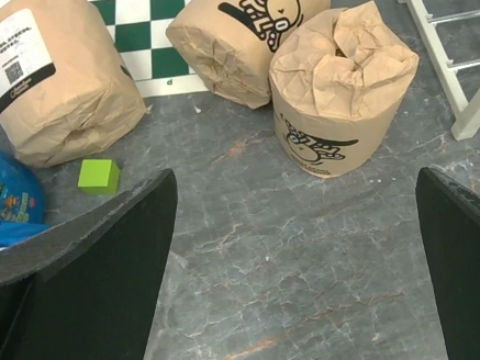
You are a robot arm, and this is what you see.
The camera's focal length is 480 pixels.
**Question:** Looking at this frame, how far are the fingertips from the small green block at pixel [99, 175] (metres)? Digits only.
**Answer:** 0.306

